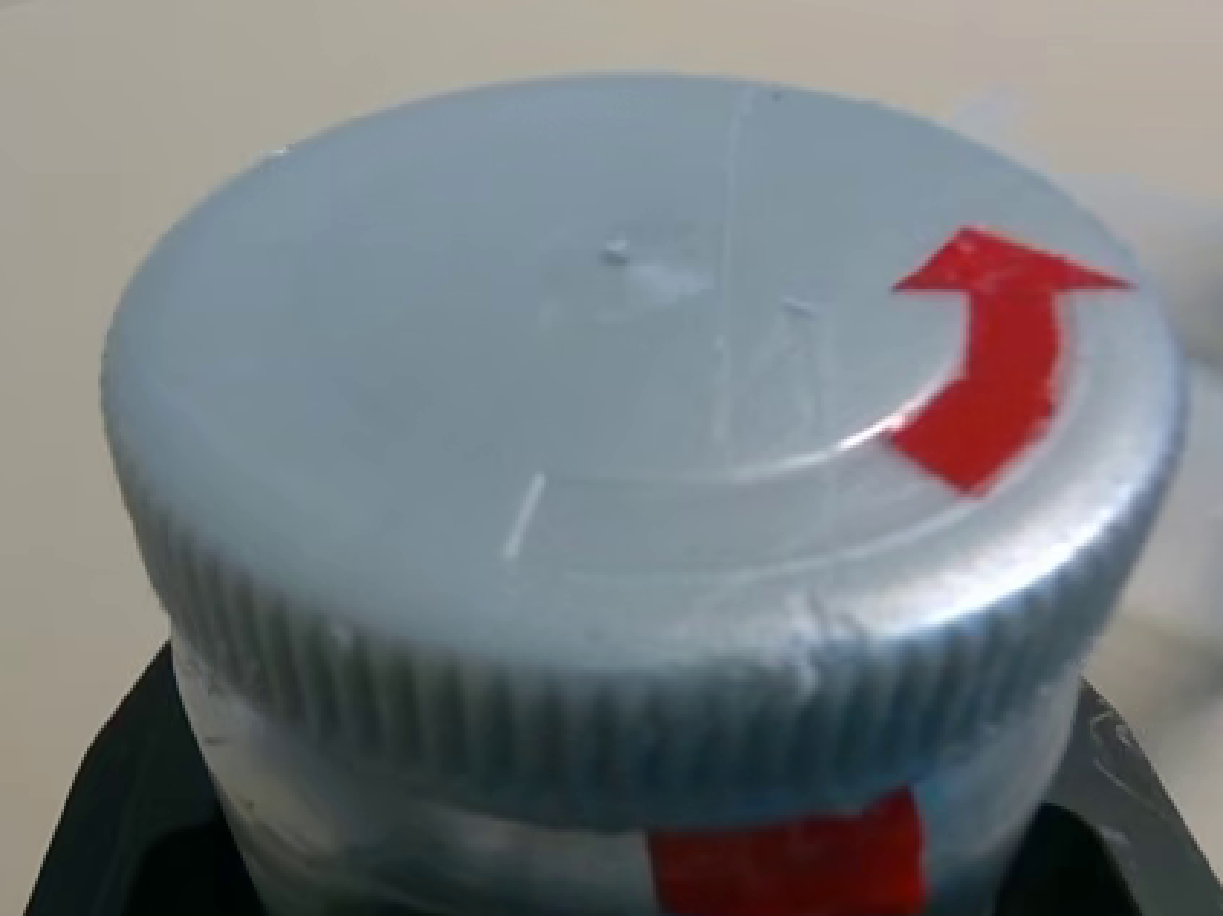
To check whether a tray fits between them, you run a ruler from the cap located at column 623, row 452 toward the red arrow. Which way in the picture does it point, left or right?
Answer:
right
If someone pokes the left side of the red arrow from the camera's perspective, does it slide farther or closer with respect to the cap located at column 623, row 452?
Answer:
farther
